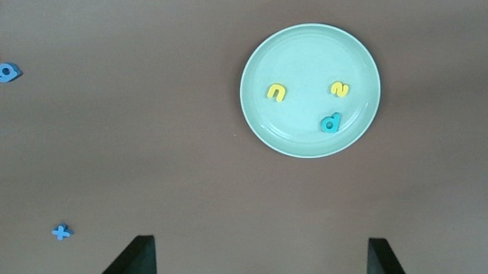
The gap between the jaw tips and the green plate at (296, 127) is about 0.39 m.
